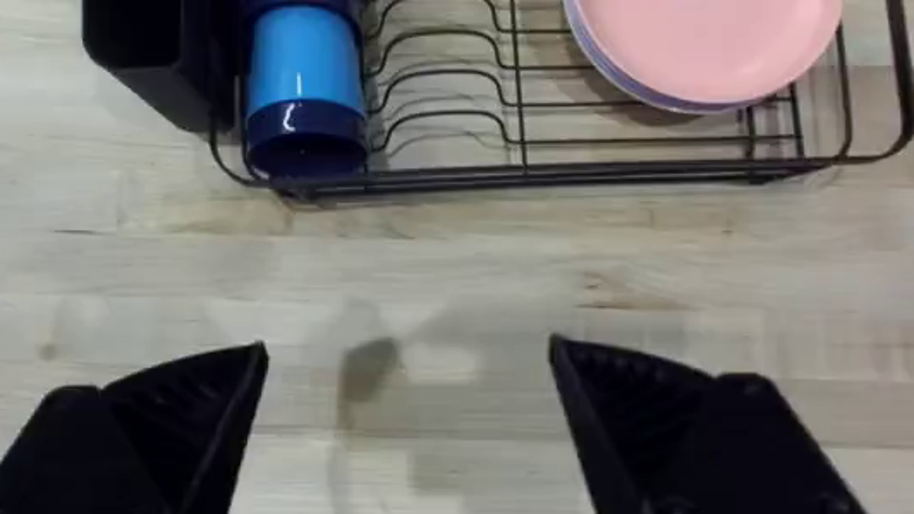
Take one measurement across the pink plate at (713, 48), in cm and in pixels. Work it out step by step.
Physical size ≈ 13.5 cm
Edge pixels: (600, 49), (825, 49)
Apparent size = 825 − 600 = 225 px
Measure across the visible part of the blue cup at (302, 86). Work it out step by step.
Physical size ≈ 6.6 cm
Edge pixels: (248, 86), (361, 86)
Apparent size = 361 − 248 = 113 px
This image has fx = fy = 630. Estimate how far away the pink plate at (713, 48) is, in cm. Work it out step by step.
Distance = focal length × physical size / apparent size = 630 × 13.5 / 225 = 37.8 cm
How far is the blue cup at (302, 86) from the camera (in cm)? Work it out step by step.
Distance = focal length × physical size / apparent size = 630 × 6.6 / 113 = 36.8 cm
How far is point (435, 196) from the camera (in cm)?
43.8
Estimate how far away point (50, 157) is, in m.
0.447
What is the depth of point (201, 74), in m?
0.341
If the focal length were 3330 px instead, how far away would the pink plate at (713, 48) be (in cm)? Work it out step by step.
Distance = focal length × physical size / apparent size = 3330 × 13.5 / 225 = 199.8 cm
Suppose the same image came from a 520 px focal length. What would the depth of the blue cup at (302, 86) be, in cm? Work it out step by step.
Distance = focal length × physical size / apparent size = 520 × 6.6 / 113 = 30.4 cm
